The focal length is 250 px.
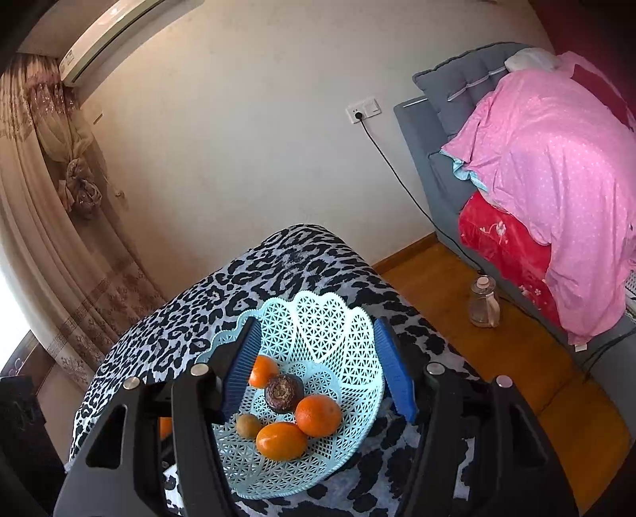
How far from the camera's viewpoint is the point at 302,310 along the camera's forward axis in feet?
0.90

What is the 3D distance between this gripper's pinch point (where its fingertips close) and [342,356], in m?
0.12

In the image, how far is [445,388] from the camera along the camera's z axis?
0.07 metres

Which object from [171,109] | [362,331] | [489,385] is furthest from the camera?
[171,109]

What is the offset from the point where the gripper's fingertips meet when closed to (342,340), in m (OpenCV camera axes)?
(0.026, 0.043, 0.107)

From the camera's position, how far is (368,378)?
0.18 meters

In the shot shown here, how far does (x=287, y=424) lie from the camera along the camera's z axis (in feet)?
0.55

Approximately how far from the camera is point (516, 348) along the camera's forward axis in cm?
65.7

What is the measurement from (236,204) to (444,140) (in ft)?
3.69

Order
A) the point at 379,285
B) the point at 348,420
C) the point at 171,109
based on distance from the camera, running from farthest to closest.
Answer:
the point at 171,109 → the point at 379,285 → the point at 348,420

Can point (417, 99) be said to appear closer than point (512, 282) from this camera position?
No

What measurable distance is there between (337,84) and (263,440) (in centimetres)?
134.4

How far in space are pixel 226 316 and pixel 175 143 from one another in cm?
108.4

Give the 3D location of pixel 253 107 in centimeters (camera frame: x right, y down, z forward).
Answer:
(-30.0, -75.4, 100.1)

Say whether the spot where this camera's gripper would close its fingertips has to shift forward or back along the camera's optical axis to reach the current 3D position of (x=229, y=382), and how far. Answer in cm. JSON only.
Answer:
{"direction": "back", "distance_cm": 5.2}

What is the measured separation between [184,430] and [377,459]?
16.2cm

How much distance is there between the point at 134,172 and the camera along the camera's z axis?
101.5 cm

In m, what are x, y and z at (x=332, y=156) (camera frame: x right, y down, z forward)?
(0.090, -0.528, 1.155)

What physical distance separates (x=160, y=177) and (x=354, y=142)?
1040 millimetres

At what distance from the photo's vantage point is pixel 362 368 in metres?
0.20

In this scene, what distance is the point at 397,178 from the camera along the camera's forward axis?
123.3cm

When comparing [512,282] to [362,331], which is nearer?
[362,331]

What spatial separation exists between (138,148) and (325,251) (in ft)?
4.14

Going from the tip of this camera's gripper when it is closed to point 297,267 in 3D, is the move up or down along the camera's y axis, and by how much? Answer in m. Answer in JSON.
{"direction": "up", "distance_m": 0.026}

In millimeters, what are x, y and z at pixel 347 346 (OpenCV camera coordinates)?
(31, 83, 229)

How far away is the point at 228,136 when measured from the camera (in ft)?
3.43

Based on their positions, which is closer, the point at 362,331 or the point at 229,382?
the point at 229,382
